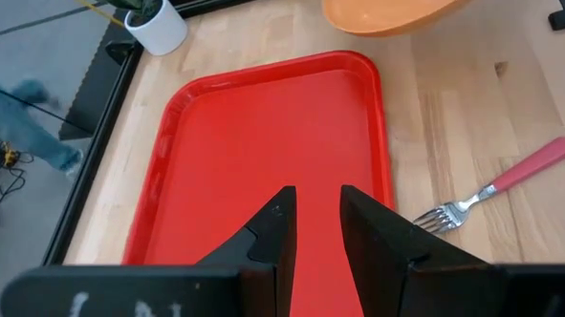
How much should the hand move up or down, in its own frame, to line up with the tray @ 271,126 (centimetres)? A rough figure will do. In the gripper's own frame, the vertical correction needed to align with the tray @ 271,126 is 7 centimetres down.
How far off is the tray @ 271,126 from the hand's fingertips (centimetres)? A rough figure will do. roughly 36 centimetres
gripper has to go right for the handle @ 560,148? Yes.
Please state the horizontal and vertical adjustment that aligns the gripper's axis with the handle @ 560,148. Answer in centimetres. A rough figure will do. The gripper should go 27 centimetres right and 5 centimetres down.
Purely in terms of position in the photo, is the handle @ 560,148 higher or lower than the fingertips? In the photo, the handle @ 560,148 appears higher than the fingertips.
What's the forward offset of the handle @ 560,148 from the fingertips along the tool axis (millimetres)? Close to 203 millimetres.
